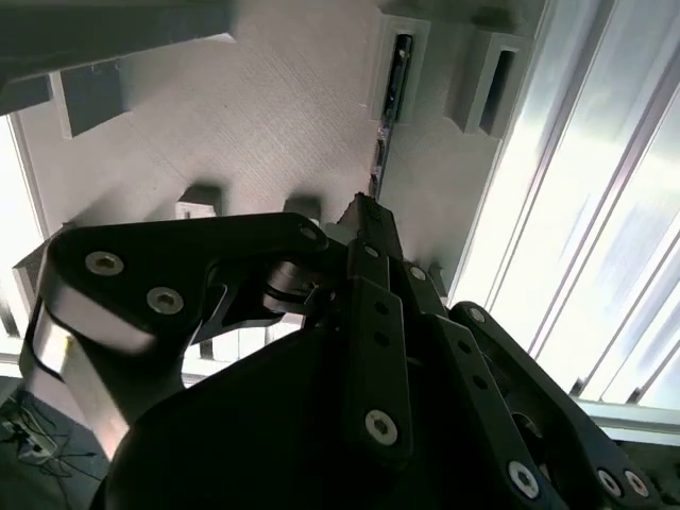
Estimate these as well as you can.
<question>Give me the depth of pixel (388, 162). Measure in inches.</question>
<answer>roughly 7.4 in</answer>
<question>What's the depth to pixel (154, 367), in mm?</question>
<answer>roughly 75 mm</answer>
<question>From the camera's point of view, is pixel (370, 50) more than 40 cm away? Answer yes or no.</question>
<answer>no</answer>
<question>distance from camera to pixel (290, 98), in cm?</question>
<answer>roughly 17.5 cm</answer>
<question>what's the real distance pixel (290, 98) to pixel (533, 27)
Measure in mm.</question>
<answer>roughly 99 mm</answer>
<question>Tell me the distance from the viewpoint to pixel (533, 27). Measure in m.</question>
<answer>roughly 0.161 m</answer>
